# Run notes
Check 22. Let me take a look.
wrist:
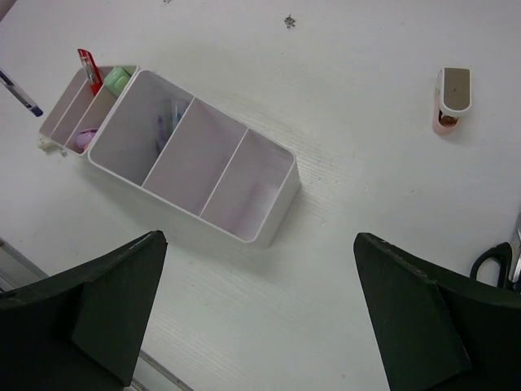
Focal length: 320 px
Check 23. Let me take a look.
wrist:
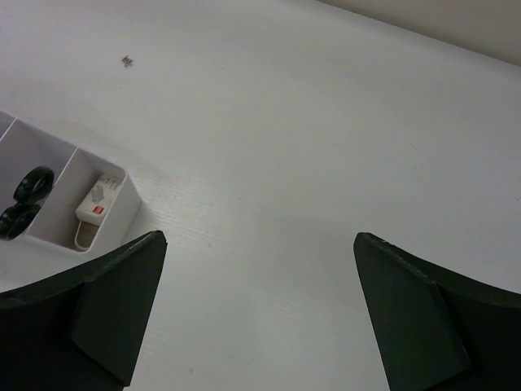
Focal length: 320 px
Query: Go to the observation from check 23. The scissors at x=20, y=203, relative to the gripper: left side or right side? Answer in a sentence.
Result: That's left.
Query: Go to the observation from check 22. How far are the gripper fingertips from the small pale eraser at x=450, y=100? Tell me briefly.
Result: 27.2 centimeters, roughly.
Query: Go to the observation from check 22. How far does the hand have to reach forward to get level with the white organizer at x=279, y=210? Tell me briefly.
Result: About 11.4 centimeters, forward only.
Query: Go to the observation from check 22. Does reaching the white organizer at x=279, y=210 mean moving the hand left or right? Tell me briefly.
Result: Should be right.
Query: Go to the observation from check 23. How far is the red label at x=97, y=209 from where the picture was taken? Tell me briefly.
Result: Somewhere near 32.0 centimeters.
